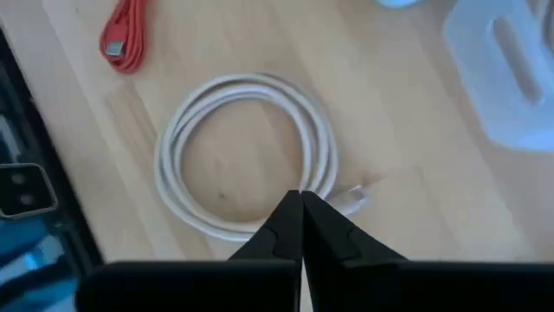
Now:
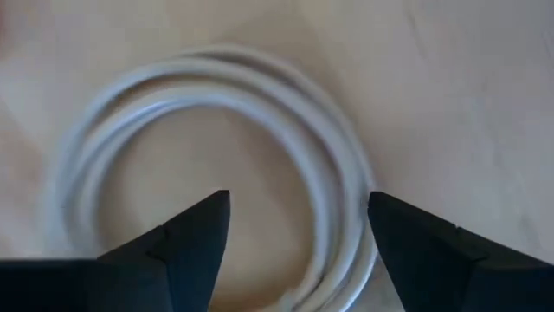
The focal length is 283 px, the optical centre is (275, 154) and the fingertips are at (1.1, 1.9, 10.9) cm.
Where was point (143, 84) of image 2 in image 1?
[224, 83]
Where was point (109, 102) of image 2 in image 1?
[205, 91]
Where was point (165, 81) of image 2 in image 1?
[236, 82]
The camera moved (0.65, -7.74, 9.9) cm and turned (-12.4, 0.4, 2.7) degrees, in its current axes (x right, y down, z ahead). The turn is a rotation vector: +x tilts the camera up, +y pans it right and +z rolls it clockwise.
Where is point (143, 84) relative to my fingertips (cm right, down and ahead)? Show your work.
Same point in image 1: (224, 83)
Lens distortion: small
Without the rotation = (224, 83) rotated by (12.4, -0.4, -2.7) degrees = (213, 16)
Shift in x = 213 - 143 = 70 px
Pixels from centre = 213 - 275 = -62 px
Depth = (focal length · move right - pixels from centre · move ahead) / shift = (283 · 0.65 - (-62) · 9.9) / 70 = (183.95 - (-613.8)) / 70 = 797.75 / 70 = 11.4 cm
Right of the camera = (x - centre x) · depth / focal length = (143 - 275) · 11.4 / 283 = -5.3 cm
Down from the camera = (y - centre y) · depth / focal length = (84 - 154) · 11.4 / 283 = -2.8 cm
Offset = (right, down, depth) - fingertips = (-5.3, -2.8, 11.4) - (1.1, 1.9, 10.9) = (-6.4, -4.7, 0.5) cm
Between the fingers? no
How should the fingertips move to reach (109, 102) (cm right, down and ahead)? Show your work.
Same point in image 1: (205, 91)
Lens distortion: small
Without the rotation = (205, 91) rotated by (12.4, -0.4, -2.7) degrees = (193, 26)
Shift in x = 193 - 109 = 84 px
Pixels from centre = 193 - 275 = -82 px
Depth = (focal length · move right - pixels from centre · move ahead) / shift = (283 · 0.65 - (-82) · 9.9) / 84 = (183.95 - (-811.8)) / 84 = 995.75 / 84 = 11.9 cm
Right of the camera = (x - centre x) · depth / focal length = (109 - 275) · 11.9 / 283 = -7.0 cm
Down from the camera = (y - centre y) · depth / focal length = (102 - 154) · 11.9 / 283 = -2.2 cm
Offset = (right, down, depth) - fingertips = (-7.0, -2.2, 11.9) - (1.1, 1.9, 10.9) = (-8.1, -4.1, 1.0) cm
Between the fingers? no
